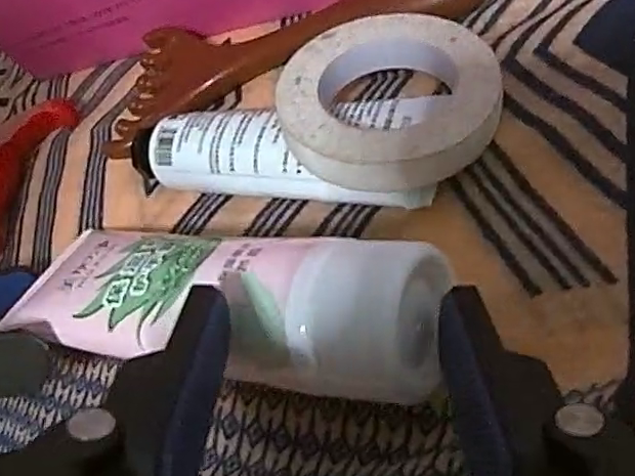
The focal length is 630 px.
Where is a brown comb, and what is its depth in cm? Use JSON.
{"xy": [186, 73], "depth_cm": 23.0}
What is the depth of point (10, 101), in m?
0.34
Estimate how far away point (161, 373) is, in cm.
8.9
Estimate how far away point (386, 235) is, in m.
0.16
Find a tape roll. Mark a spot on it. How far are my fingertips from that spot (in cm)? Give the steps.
Where the fingertips would meet: at (334, 319), depth ≈ 12.9 cm
Tape roll: at (414, 156), depth ≈ 14.5 cm
Forward = object depth - fingertip depth = 14.5 - 12.9 = 1.6 cm
Right of the fingertips ≈ 1.9 cm
Down from the fingertips ≈ -3.4 cm
Distance = sqrt(forward^2 + right^2 + down^2) = sqrt(1.6^2 + 1.9^2 + (-3.4)^2) = 4.2 cm
